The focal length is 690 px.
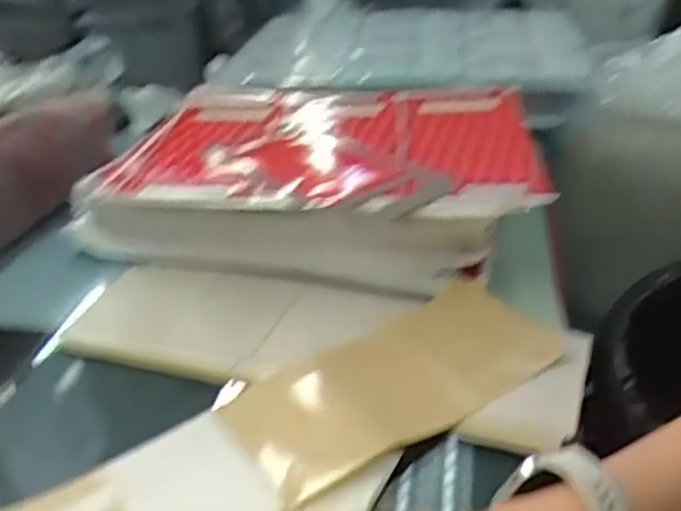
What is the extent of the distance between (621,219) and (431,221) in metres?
1.17

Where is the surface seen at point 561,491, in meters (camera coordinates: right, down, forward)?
(0.095, 0.101, 0.297)

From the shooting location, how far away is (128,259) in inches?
22.18

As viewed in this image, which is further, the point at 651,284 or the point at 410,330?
the point at 651,284

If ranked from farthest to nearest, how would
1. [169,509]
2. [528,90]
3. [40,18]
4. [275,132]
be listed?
[40,18] → [528,90] → [275,132] → [169,509]

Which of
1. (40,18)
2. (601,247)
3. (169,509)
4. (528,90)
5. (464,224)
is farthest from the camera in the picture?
(601,247)

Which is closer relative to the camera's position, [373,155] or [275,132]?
[373,155]

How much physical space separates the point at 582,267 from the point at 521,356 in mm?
1125

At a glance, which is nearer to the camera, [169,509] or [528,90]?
[169,509]

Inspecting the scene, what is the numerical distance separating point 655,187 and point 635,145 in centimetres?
14.4

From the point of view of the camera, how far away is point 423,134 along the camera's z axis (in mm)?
587

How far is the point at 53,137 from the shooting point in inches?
24.47

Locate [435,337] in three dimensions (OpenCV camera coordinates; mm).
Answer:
(64, 55, 469)

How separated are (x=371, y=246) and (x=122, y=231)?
211mm

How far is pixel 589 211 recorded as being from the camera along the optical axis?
57.44 inches

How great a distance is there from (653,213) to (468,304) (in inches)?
47.83

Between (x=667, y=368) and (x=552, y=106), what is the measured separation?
35.2cm

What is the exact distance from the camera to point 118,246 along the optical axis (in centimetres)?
56.1

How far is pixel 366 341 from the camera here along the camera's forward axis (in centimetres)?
46.3

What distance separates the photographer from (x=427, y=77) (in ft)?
2.89

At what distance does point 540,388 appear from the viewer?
1.365 feet

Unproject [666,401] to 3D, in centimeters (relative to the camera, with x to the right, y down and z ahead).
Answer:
(38.5, 17.3, 81.9)

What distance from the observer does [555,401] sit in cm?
40.5
